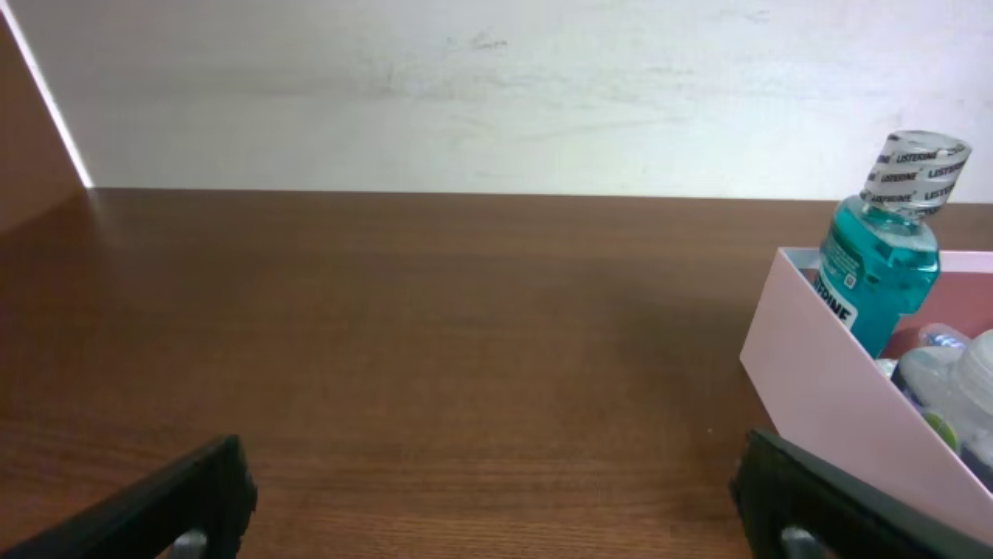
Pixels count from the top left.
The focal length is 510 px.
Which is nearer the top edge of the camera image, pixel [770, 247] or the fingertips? Pixel [770, 247].
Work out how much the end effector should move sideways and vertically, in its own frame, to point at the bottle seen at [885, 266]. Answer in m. Right 0.184m and down 0.026m.
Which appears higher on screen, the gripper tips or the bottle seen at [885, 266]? The bottle seen at [885, 266].
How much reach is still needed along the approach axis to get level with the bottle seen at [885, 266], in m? 0.146m.
